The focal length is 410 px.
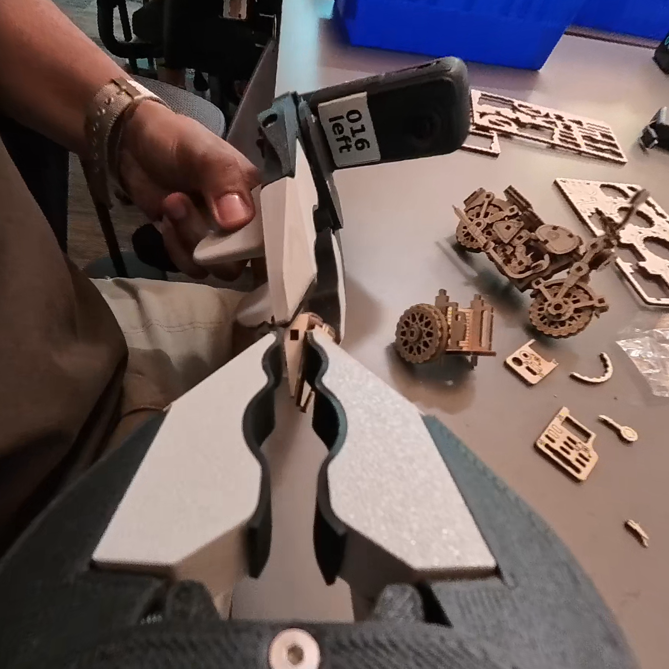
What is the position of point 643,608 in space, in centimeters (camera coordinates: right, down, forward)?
(13.6, 12.4, 18.9)

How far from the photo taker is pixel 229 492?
7.1 centimetres

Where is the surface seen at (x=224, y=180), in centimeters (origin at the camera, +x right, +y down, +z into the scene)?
(-5.4, -7.1, 19.9)

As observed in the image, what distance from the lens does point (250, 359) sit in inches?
4.39

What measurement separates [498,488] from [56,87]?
0.350 metres

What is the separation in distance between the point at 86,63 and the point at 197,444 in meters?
0.310

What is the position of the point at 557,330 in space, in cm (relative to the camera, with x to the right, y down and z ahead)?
(13.9, 0.0, 28.0)

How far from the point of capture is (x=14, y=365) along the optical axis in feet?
0.538

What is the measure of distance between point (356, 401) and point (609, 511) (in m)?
0.193

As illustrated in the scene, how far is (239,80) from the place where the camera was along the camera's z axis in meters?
1.177

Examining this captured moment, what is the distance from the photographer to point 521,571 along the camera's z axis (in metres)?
0.063

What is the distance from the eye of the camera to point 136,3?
226.8cm

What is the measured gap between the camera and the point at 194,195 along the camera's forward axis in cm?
22.7

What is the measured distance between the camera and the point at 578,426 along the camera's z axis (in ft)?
0.806

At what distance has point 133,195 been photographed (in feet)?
0.851
